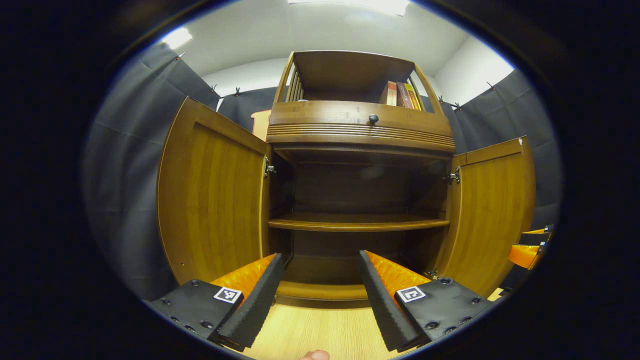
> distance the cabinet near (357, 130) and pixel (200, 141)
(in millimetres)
357
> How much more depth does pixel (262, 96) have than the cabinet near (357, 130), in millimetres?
637
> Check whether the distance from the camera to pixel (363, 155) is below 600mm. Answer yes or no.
Yes.
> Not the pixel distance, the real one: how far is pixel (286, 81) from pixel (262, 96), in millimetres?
690
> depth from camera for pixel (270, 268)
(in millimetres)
113
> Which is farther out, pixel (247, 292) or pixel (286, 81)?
pixel (286, 81)
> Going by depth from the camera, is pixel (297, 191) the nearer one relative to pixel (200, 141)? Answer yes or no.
No.
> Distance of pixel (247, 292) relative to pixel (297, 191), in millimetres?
678
